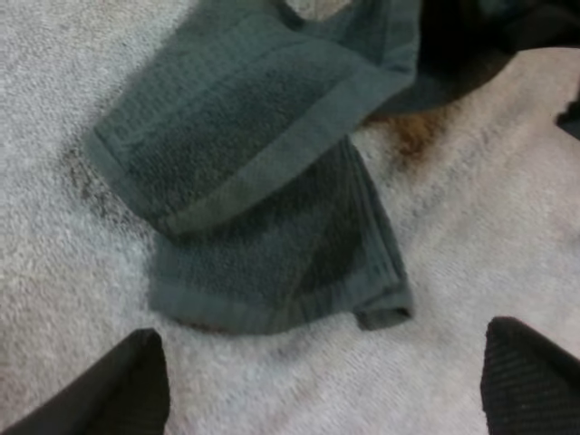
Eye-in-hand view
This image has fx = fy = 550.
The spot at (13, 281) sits 0.213 m from the camera.
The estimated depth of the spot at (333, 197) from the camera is 0.264 m.
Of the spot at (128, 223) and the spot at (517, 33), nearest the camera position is the spot at (128, 223).
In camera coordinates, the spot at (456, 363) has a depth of 0.298 m.
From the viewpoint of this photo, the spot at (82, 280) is 0.224 m away.
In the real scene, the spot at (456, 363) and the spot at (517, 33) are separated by 0.173 m, point to point.
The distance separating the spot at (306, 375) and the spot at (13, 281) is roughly 0.130 m.
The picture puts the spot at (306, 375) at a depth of 0.256 m.
